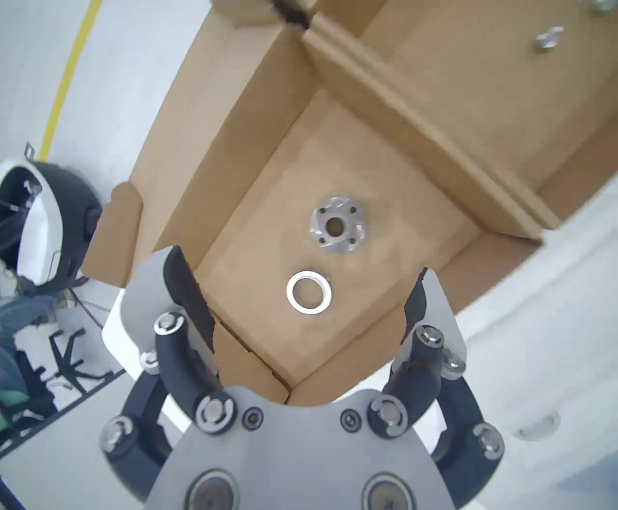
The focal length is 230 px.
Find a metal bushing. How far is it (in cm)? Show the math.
Position in the image: (338, 220)
Endpoints: (338, 196), (338, 252)
Apparent span = 252 - 196 = 56 px
True span ~ 5.6 cm
Distance from the camera = focal length * true span / apparent span = 230 * 5.6 / 56 = 23.0 cm
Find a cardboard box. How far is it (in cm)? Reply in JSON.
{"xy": [273, 119], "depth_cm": 21.1}
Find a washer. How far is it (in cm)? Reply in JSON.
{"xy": [305, 275], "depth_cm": 24.6}
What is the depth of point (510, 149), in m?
0.179
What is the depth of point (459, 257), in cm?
20.3
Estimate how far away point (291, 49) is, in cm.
17.0
